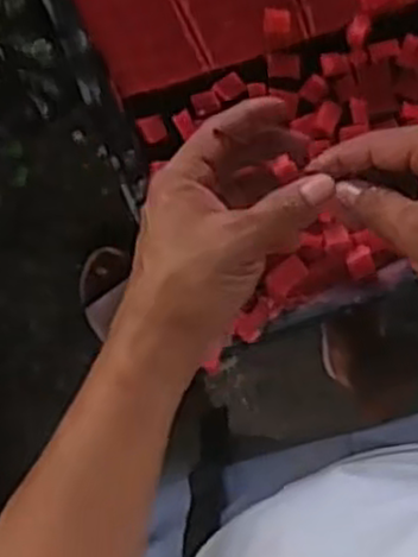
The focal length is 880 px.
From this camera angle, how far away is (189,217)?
1.460 ft

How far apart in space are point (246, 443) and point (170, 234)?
287 millimetres

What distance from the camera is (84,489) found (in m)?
0.40

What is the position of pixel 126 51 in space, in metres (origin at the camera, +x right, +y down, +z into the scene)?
(-0.054, -0.150, 0.570)

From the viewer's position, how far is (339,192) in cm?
47.4

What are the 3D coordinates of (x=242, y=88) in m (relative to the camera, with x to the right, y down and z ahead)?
(0.022, -0.125, 0.570)

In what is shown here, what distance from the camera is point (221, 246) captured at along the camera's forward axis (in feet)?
1.43

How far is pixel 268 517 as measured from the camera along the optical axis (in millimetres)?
425

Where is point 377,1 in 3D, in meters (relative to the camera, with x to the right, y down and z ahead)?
(0.106, -0.175, 0.551)

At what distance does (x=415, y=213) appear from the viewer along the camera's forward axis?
42.9 cm

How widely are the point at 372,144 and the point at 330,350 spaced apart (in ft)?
2.86

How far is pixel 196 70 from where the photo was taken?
56.9 centimetres

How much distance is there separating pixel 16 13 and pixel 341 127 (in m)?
0.23

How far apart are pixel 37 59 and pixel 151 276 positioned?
219 mm

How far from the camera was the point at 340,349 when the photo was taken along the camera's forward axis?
1286 mm

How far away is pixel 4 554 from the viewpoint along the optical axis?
377mm

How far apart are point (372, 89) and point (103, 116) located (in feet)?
0.58
